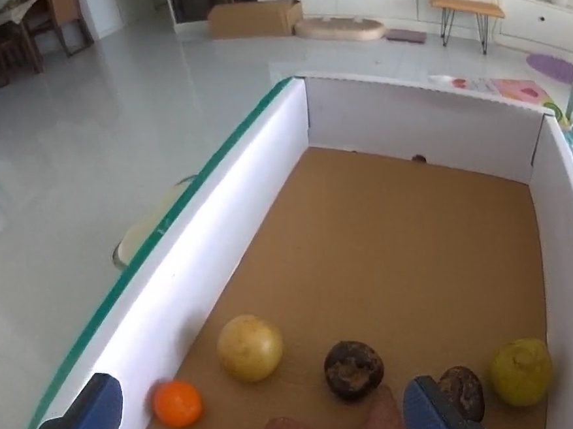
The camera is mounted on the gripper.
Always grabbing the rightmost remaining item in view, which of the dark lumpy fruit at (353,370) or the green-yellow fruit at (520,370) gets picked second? the dark lumpy fruit
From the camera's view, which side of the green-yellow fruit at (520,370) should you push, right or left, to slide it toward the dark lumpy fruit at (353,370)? right
